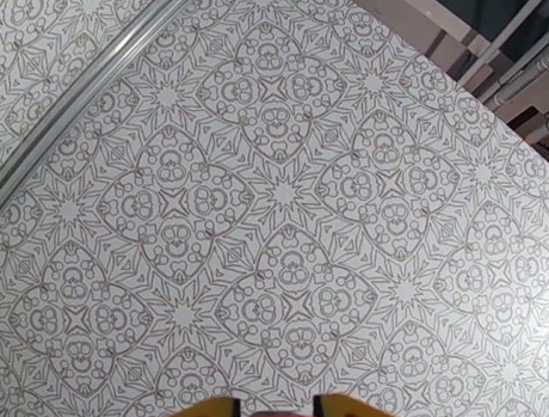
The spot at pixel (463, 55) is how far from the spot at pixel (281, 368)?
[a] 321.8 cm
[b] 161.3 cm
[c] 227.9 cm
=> a
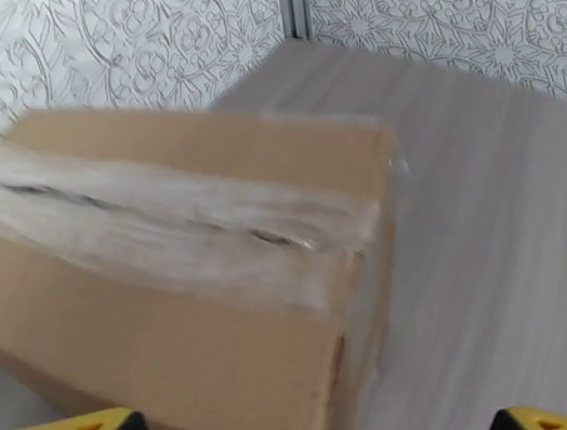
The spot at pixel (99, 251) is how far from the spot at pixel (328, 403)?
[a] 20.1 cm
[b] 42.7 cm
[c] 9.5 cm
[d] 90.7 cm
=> c
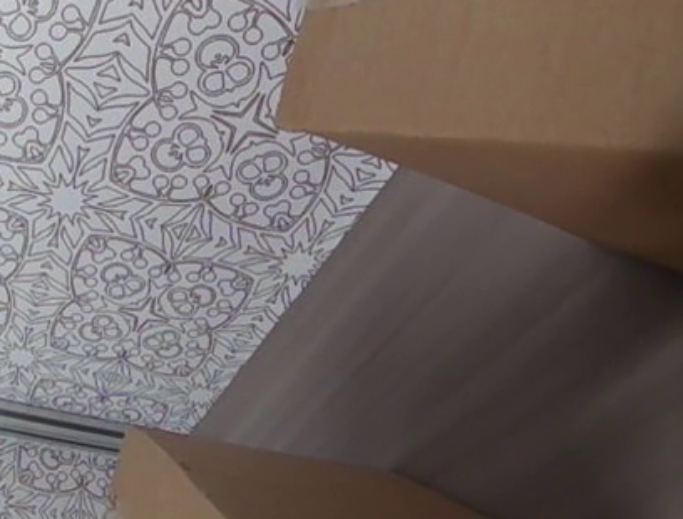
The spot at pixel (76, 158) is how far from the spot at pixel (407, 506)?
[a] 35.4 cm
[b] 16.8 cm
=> a
